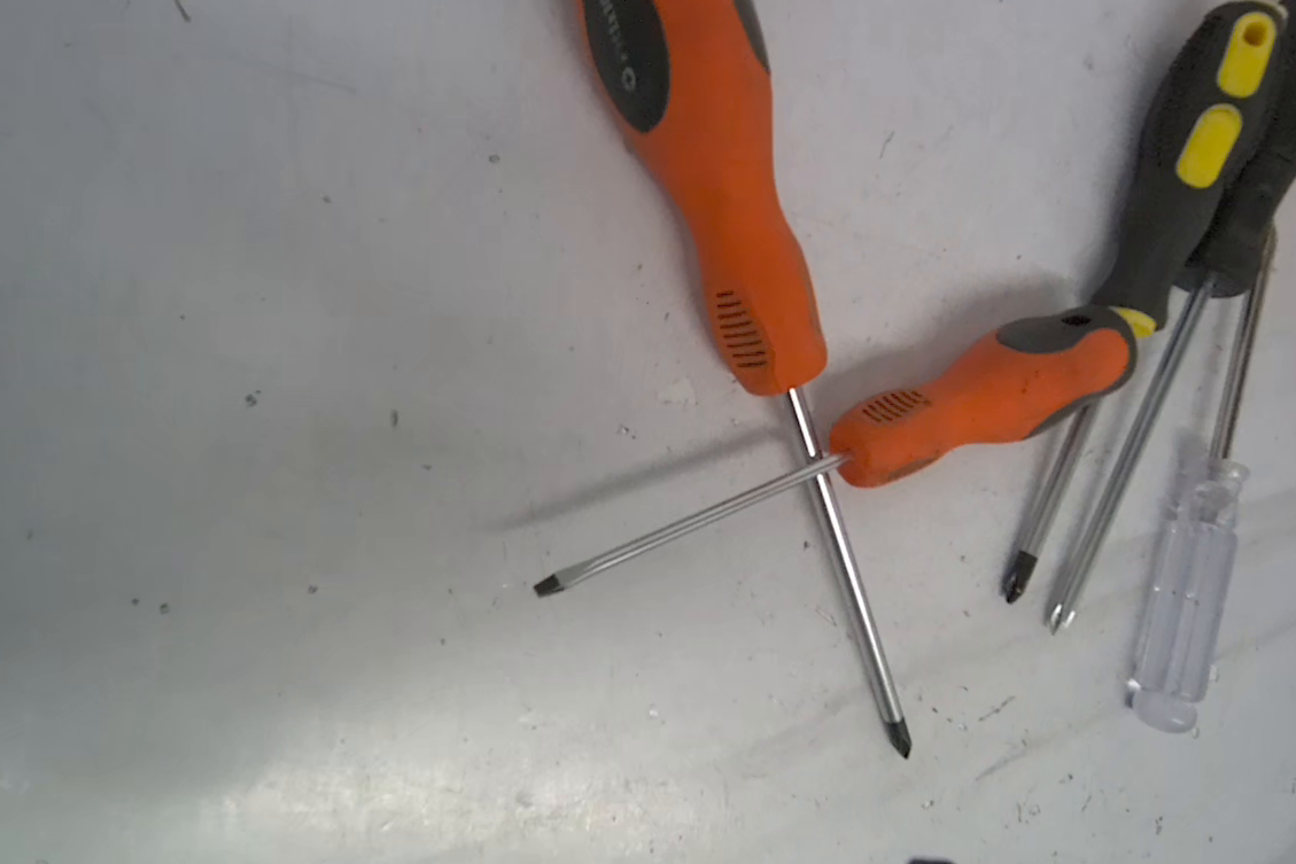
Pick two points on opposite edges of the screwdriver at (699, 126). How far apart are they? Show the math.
Actual span ~ 2.5 cm
Endpoints: (635, 149), (770, 103)
Span in pixels = sqrt((770 - 635)**2 + (149 - 103)**2) = 143 px
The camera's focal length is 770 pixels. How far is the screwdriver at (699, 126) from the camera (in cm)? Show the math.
Distance from the camera = focal length * actual span / span in pixels = 770 * 2.5 / 143 = 13.5 cm
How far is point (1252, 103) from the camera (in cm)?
19.1
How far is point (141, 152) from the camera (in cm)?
12.4
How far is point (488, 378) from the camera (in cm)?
14.9
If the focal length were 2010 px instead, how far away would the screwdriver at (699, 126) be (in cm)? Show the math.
Distance from the camera = focal length * actual span / span in pixels = 2010 * 2.5 / 143 = 35.1 cm
